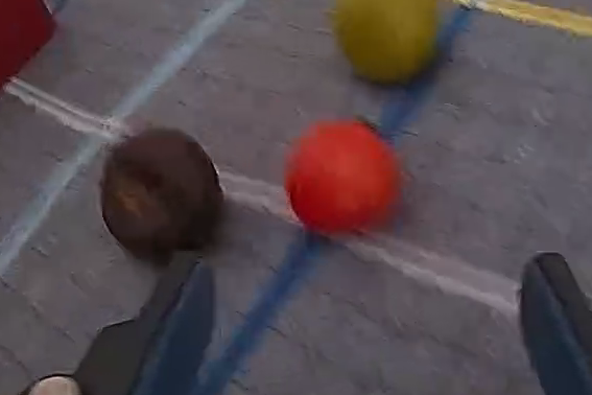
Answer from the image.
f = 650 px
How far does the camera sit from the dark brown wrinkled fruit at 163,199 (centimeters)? 17 cm.
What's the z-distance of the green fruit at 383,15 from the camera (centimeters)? 20 cm.
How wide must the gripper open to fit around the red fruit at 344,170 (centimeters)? 3 cm.
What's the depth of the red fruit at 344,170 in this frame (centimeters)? 17 cm.
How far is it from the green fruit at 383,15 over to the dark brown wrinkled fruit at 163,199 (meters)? 0.09 m.
